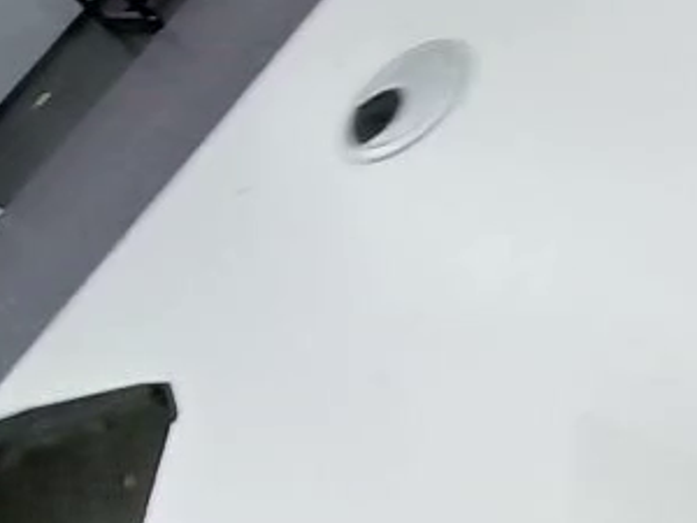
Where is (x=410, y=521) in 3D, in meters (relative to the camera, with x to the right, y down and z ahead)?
(0.015, 0.065, 0.167)

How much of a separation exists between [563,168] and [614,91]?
0.102 ft

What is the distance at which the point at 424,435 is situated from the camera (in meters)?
0.182

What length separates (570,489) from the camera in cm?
14.6

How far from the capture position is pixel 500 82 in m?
0.267

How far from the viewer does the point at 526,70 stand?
0.263 m

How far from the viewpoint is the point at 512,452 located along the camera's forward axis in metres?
0.162

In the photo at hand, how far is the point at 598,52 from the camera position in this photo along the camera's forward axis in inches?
9.55

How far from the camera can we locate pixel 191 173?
398 mm

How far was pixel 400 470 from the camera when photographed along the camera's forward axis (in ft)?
0.588

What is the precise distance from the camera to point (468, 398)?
181 millimetres

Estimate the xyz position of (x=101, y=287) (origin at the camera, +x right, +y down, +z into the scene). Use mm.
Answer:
(-125, 14, 376)

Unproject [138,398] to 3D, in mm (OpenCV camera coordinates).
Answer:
(-27, 18, 92)
